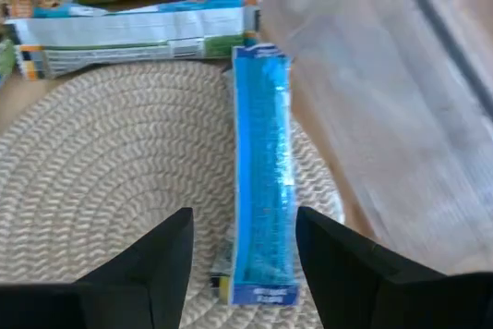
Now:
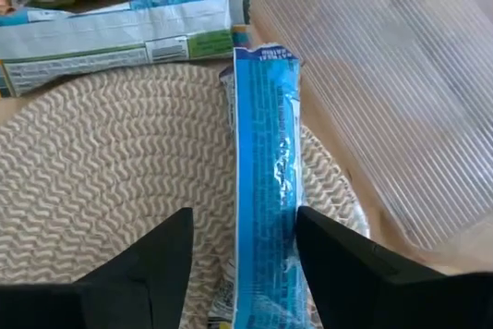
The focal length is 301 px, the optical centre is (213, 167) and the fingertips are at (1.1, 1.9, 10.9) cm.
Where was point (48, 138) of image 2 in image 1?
[73, 117]
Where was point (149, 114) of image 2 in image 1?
[161, 103]
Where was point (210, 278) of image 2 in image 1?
[206, 245]
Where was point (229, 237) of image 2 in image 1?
[223, 212]
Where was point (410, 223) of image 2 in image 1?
[377, 212]
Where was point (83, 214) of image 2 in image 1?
[101, 185]
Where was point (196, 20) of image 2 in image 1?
[213, 25]
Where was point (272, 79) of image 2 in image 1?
[266, 73]
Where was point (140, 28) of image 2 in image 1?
[165, 28]
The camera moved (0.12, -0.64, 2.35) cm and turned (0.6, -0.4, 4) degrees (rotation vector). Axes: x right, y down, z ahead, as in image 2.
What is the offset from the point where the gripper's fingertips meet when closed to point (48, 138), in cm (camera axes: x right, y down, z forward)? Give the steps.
Match in image 1: (73, 117)
Lens distortion: small
Without the rotation = (73, 117) rotated by (-0.6, 0.4, -4) degrees = (73, 130)
Shift in x = 73 - 48 = 25 px
Pixels from centre = 73 - 213 = -140 px
Depth = (focal length × move right - pixels from centre × move ahead) / shift = (301 × 0.12 - (-140) × 2.35) / 25 = (36.12 - (-329)) / 25 = 365.12 / 25 = 14.6 cm
Right of the camera = (x - centre x) × depth / focal length = (48 - 213) × 14.6 / 301 = -8.0 cm
Down from the camera = (y - centre y) × depth / focal length = (138 - 167) × 14.6 / 301 = -1.4 cm
Offset = (right, down, depth) - fingertips = (-8.0, -1.4, 14.6) - (1.1, 1.9, 10.9) = (-9.1, -3.3, 3.7) cm
Between the fingers? no
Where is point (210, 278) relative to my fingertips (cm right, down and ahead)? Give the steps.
Match in image 1: (206, 245)
Lens distortion: small
Without the rotation = (206, 245) rotated by (-0.6, 0.4, -4) degrees = (214, 249)
Shift in y = 249 - 278 = -29 px
Pixels from centre = 249 - 167 = 82 px
Depth = (focal length × move down - pixels from centre × move ahead) / shift = (301 × (-0.64) - 82 × 2.35) / (-29) = (-192.64 - 192.7) / (-29) = -385.34 / (-29) = 13.3 cm
Right of the camera = (x - centre x) × depth / focal length = (210 - 213) × 13.3 / 301 = -0.1 cm
Down from the camera = (y - centre y) × depth / focal length = (278 - 167) × 13.3 / 301 = 4.9 cm
Offset = (right, down, depth) - fingertips = (-0.1, 4.9, 13.3) - (1.1, 1.9, 10.9) = (-1.2, 3.0, 2.4) cm
Between the fingers? no
